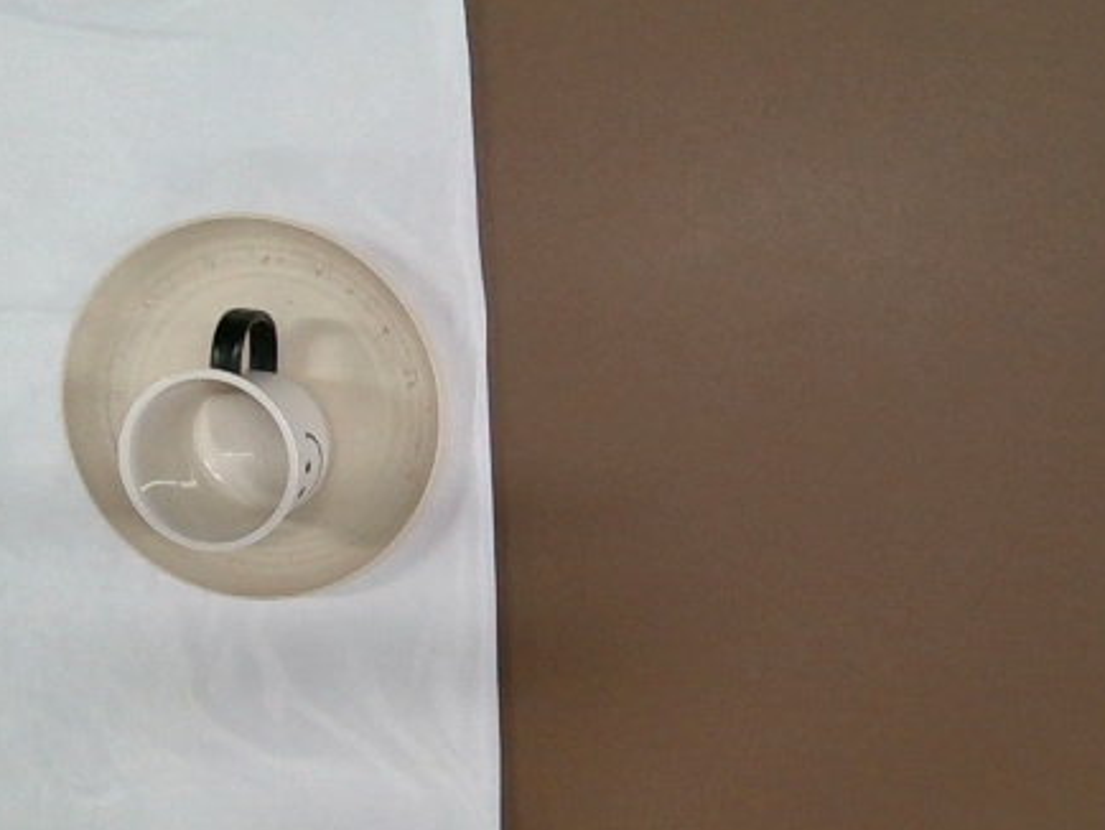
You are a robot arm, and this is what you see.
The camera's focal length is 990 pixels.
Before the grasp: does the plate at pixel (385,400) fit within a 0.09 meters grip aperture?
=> no
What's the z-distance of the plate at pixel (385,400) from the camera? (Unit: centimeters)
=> 59.0
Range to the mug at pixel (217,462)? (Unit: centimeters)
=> 59.9
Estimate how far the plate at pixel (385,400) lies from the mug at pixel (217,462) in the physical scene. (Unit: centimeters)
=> 11.1
